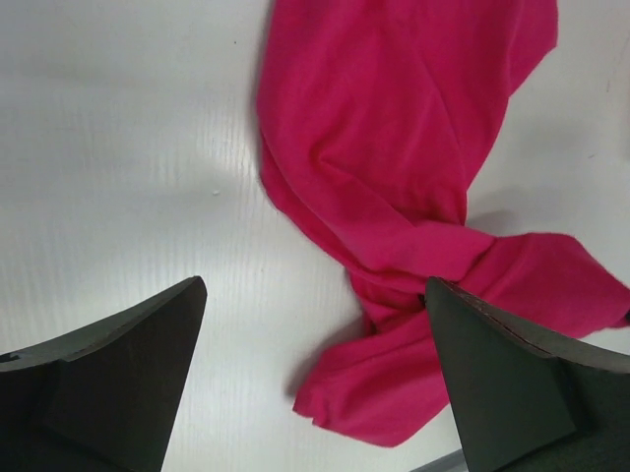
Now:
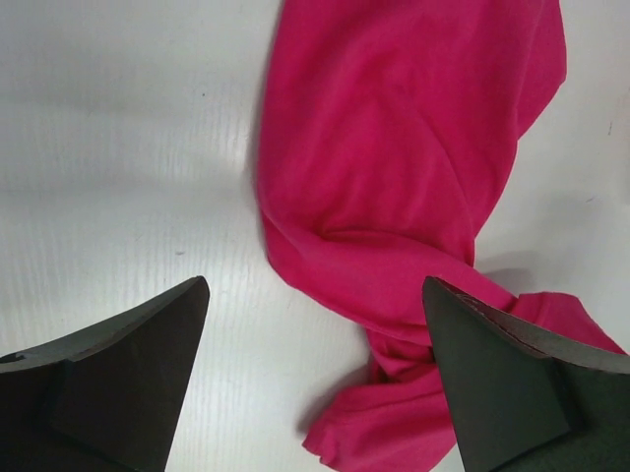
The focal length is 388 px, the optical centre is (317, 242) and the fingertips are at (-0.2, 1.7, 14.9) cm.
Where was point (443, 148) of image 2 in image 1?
[438, 90]
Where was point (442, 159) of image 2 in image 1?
[437, 100]
